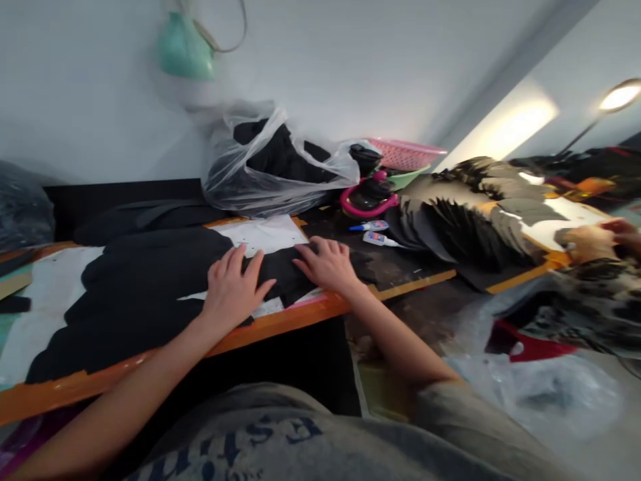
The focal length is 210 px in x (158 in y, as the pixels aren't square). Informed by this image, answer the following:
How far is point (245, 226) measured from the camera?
509 millimetres

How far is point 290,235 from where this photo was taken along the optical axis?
0.525 metres

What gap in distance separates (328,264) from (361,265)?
132 millimetres

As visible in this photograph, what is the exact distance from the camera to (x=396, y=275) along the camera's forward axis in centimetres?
51.6

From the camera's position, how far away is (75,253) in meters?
0.357

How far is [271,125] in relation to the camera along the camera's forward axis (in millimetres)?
325

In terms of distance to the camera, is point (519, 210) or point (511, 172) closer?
point (519, 210)

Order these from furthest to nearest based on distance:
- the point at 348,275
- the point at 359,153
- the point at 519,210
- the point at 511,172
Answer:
the point at 511,172 > the point at 519,210 > the point at 359,153 > the point at 348,275

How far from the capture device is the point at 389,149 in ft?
2.113

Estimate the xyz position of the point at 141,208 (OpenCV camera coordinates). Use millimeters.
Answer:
(-406, -96, 428)

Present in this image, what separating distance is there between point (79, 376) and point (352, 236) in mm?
589

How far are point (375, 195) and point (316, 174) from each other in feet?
0.526

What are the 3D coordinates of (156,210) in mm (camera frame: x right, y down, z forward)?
(-370, -90, 430)

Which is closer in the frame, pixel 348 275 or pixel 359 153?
pixel 348 275

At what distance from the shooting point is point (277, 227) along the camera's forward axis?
1.747ft

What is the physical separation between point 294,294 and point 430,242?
382 millimetres

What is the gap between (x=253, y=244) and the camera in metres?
0.472

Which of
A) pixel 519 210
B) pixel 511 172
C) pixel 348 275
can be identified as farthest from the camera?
pixel 511 172

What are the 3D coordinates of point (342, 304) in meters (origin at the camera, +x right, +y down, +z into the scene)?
(0.041, 0.166, 0.428)

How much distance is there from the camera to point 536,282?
0.722 m

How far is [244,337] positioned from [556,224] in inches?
46.89

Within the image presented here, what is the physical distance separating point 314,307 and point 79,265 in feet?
1.498
